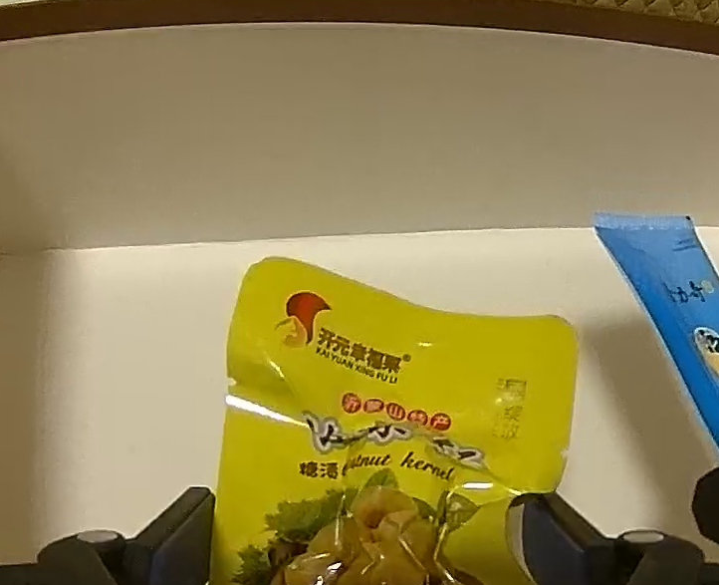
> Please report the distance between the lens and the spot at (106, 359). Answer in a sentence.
The distance from the camera to the spot at (106, 359) is 26.2 cm.
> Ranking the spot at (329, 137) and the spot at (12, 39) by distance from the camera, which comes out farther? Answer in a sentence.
Seen from the camera, of the spot at (329, 137) and the spot at (12, 39) the further one is the spot at (329, 137).
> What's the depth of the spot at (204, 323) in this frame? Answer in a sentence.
The spot at (204, 323) sits 27.6 cm from the camera.
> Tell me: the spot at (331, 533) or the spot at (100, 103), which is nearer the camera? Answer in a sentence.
Between the spot at (331, 533) and the spot at (100, 103), the one more in the foreground is the spot at (331, 533).
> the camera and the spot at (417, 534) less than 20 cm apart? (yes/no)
Yes
